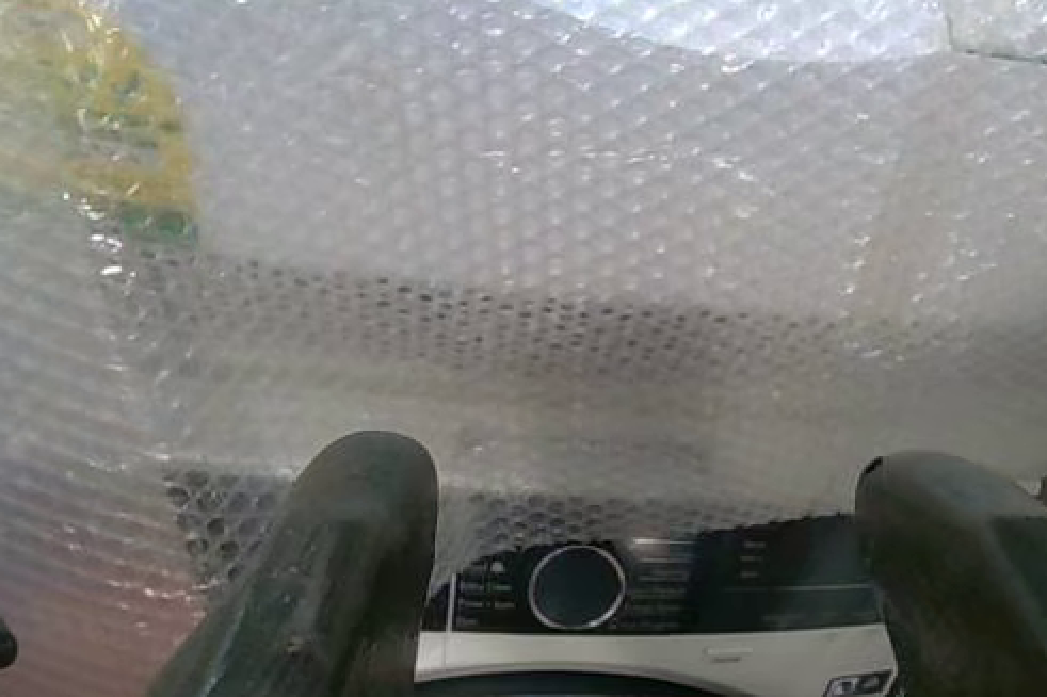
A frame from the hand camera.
Is the control dial @ <572, 589>'s width under 4 inches?
=> yep
How far from the camera would you say the control dial @ <572, 589> is? Reply in plain English.
=> The control dial @ <572, 589> appears at a camera distance of 17.7 inches.
